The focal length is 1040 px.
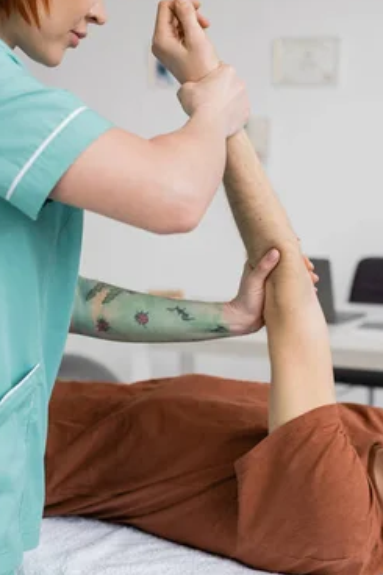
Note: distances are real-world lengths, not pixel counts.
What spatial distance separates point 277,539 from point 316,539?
0.19 feet

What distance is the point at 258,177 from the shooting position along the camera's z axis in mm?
1614

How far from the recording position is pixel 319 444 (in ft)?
4.92

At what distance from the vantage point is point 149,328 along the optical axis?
64.1 inches

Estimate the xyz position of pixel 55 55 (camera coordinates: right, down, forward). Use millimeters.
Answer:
(-152, -260, 1166)

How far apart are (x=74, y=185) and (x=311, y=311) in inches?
27.8

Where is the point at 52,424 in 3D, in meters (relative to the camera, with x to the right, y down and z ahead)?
(-0.25, 0.24, 1.86)

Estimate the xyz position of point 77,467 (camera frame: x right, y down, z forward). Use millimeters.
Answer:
(-193, 306, 1778)

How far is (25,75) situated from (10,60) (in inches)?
1.1

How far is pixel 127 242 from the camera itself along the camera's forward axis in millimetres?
5091

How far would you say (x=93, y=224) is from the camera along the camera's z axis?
5.17m

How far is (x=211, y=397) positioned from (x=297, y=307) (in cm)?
36

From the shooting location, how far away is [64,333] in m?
1.29

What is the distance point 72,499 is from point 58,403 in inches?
8.2

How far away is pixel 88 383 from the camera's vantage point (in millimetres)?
1995

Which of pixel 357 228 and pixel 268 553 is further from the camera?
pixel 357 228

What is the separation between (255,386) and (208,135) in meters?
1.02

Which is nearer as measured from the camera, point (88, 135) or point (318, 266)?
point (88, 135)

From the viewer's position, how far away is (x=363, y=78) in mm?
4550

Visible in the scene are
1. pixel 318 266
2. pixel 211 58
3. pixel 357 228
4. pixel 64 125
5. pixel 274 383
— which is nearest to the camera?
pixel 64 125

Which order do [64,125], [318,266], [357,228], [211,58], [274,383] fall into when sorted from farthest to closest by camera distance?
[357,228] → [318,266] → [274,383] → [211,58] → [64,125]

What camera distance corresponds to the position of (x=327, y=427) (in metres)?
1.52

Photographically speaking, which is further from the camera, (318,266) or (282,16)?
(282,16)
